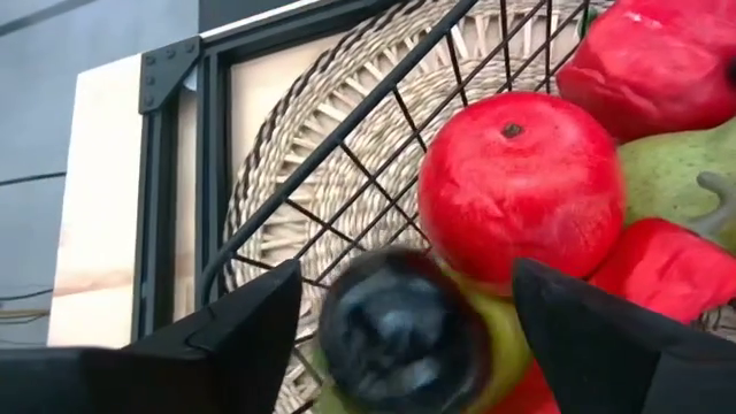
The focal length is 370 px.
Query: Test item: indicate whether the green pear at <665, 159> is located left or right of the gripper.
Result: Right, I think.
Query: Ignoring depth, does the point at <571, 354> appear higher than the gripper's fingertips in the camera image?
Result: No.
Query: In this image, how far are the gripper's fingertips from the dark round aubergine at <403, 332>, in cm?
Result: Roughly 2.0 centimeters.
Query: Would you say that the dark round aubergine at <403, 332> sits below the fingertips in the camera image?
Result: Yes.
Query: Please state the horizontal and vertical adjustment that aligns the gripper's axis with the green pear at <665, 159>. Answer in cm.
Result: Move the gripper 10.8 centimeters right and 2.4 centimeters up.
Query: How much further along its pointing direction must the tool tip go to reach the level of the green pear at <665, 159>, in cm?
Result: Still 5.0 centimeters.
